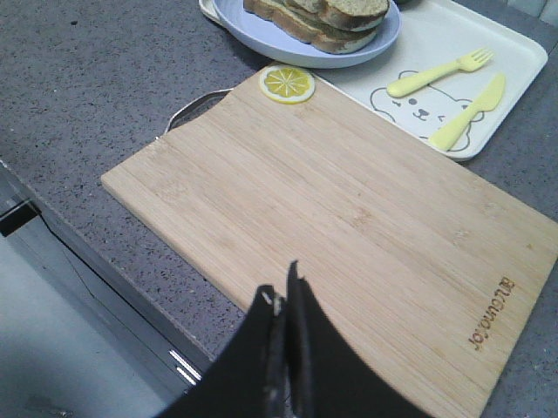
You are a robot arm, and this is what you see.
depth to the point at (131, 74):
0.459 m
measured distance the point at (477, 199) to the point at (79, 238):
0.341 m
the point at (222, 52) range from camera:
0.496 m
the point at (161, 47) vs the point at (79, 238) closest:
The point at (79, 238)
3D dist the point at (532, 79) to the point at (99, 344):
1.138 m
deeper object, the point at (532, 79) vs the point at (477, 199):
The point at (532, 79)
